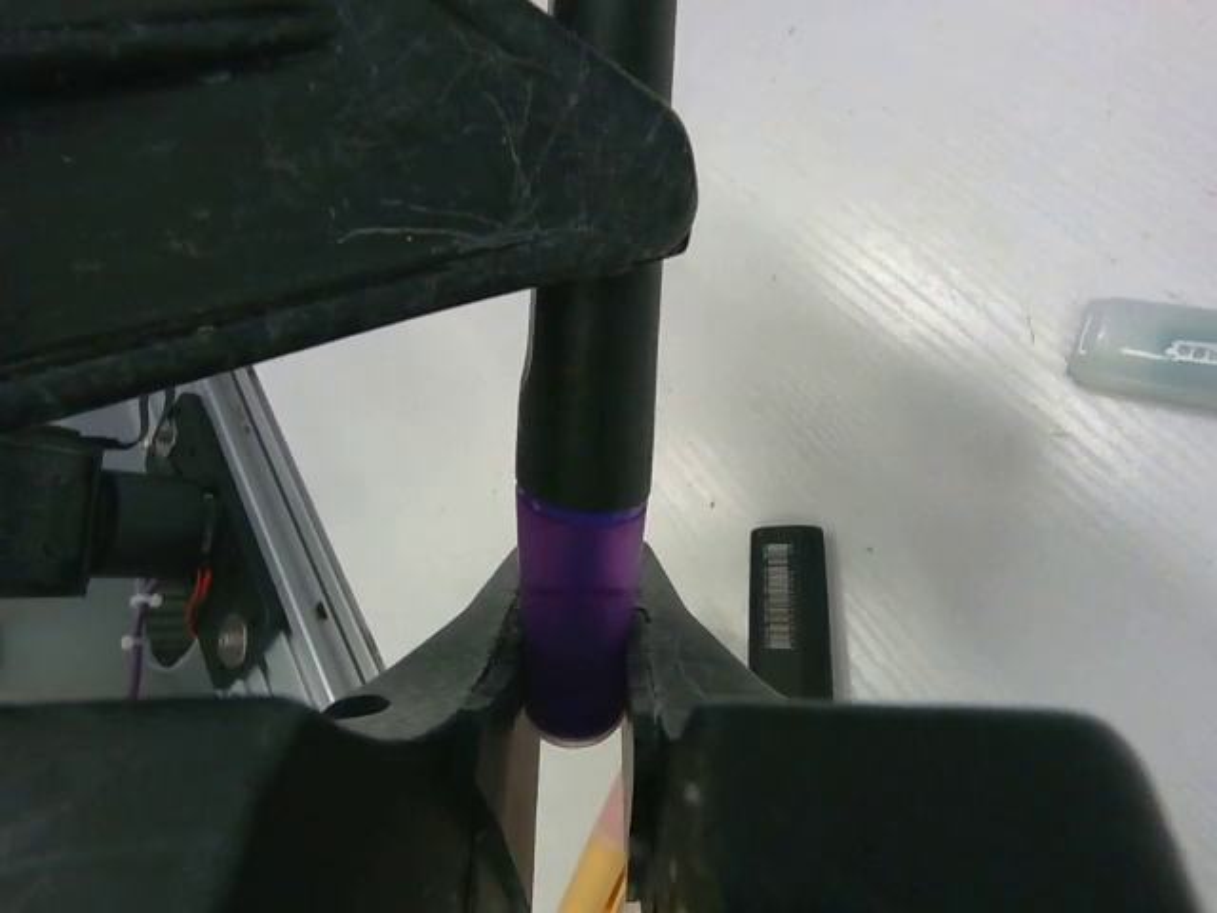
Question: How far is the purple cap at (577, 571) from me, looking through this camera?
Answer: approx. 9.7 centimetres

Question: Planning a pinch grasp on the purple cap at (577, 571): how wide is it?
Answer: approx. 1.5 centimetres

